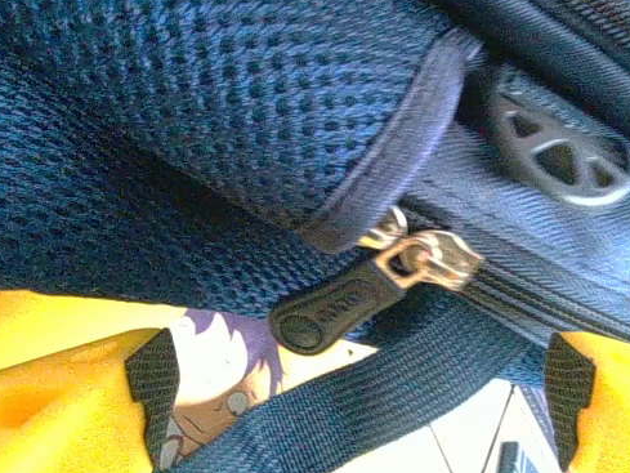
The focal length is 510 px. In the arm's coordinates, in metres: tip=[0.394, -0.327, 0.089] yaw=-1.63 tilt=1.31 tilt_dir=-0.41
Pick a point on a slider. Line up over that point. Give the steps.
Slider: at (432, 262)
Spot straight below the gripper: (323, 366)
Error right in the picture ≈ 0.000 m
Error up in the picture ≈ 0.014 m
Picture right, in the arm's axes = (cos(yaw), sin(yaw)) = (cos(-1.63), sin(-1.63)) = (-0.059, -0.998)
Picture up, in the arm's axes = (-sin(yaw), cos(yaw)) = (0.998, -0.059)
Move = error right × picture right + error up × picture up = 0.000 × (-0.059, -0.998) + 0.014 × (0.998, -0.059) = (0.014, -0.001) m
Goal = tip + move = (0.394, -0.327) + (0.014, -0.001) = (0.408, -0.328) m
Length of the move = √(0.014² + (-0.001)²) = 0.014 m
Lined up already (within 0.02 m)? 0.014 < 0.02, so yes
